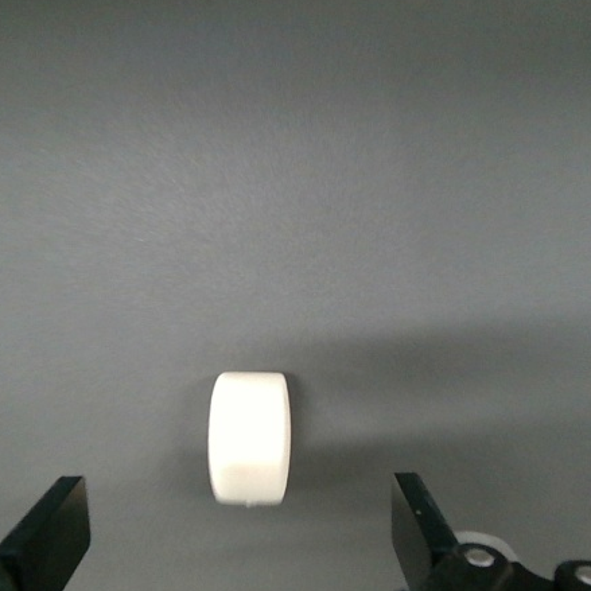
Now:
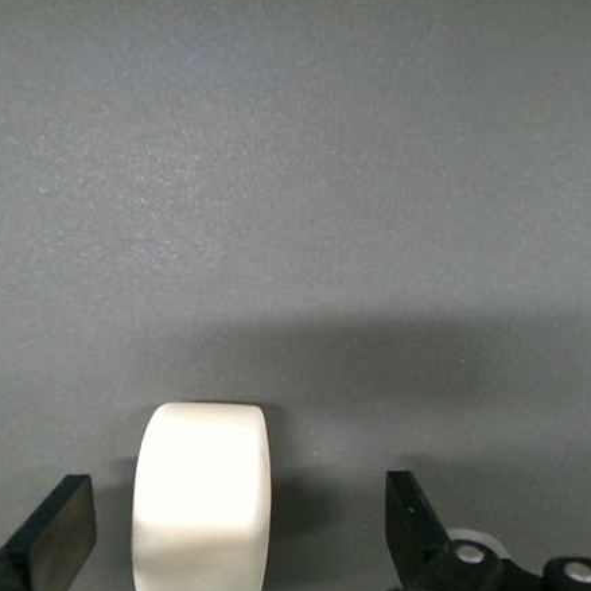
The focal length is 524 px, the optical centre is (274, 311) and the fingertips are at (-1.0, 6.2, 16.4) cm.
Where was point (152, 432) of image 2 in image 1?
[217, 393]
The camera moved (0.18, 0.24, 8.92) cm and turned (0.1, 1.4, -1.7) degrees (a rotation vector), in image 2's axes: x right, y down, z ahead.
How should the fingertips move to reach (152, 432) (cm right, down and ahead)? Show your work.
Match in image 1: (217, 393)
Lens distortion: small
Corrected for the turn = (217, 393) rotated by (-0.1, -1.4, 1.7) degrees = (202, 392)
Parallax in x = 202 - 152 = 50 px
Pixels from centre = 202 - 274 = -72 px
Depth = (focal length * move right - pixels from centre * move ahead) / parallax = (524 * 0.18 - (-72) * 8.92) / 50 = (94.32 - (-642.24)) / 50 = 736.56 / 50 = 14.7 cm
Right of the camera = (x - centre x) * depth / focal length = (152 - 274) * 14.7 / 524 = -3.4 cm
Down from the camera = (y - centre y) * depth / focal length = (432 - 311) * 14.7 / 524 = 3.4 cm
Offset = (right, down, depth) - fingertips = (-3.4, 3.4, 14.7) - (-1.0, 6.2, 16.4) = (-2.4, -2.8, -1.7) cm
Between the fingers? no
